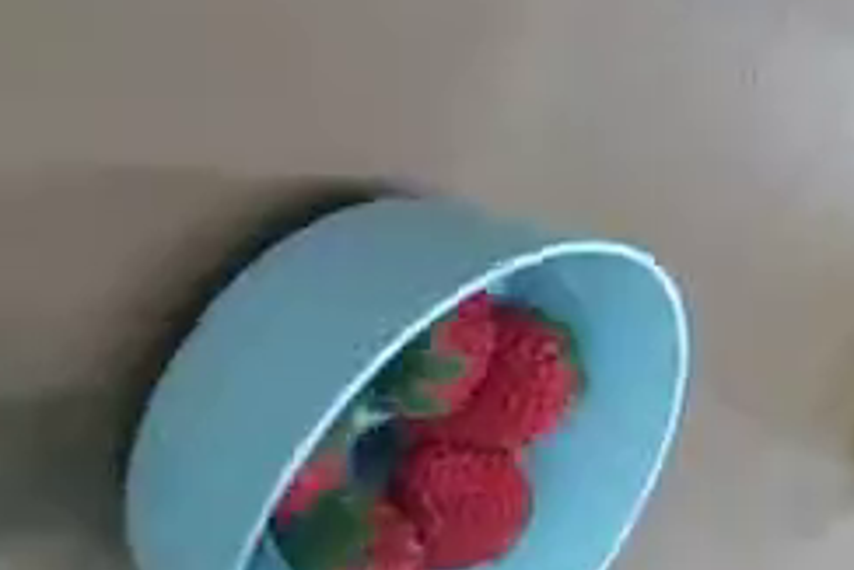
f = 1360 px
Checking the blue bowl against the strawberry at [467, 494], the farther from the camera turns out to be the strawberry.
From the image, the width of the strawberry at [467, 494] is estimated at 2.5cm.
